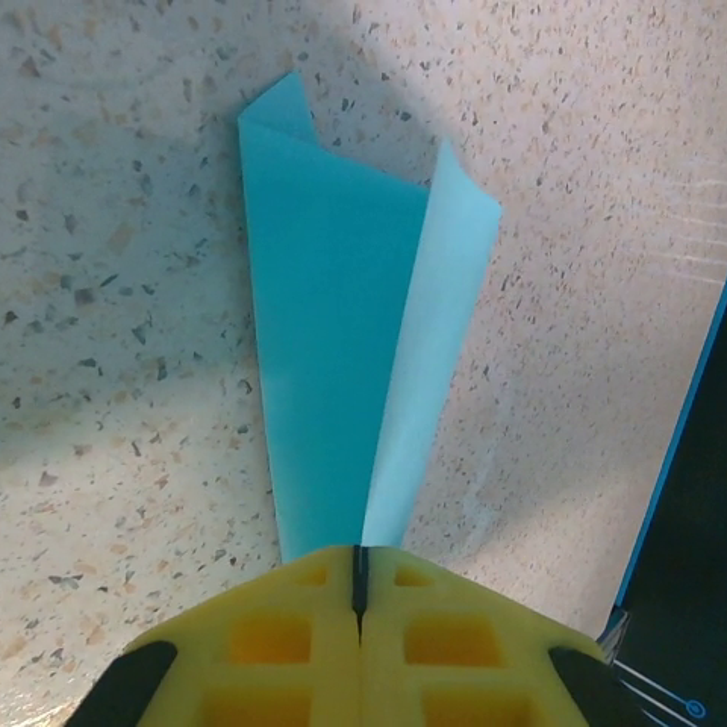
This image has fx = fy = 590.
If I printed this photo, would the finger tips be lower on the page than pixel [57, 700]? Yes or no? No.
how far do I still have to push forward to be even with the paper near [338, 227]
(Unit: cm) The paper near [338, 227]: 6.3 cm.
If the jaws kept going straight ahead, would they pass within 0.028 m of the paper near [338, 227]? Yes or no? no
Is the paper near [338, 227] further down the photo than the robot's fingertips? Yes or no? No.
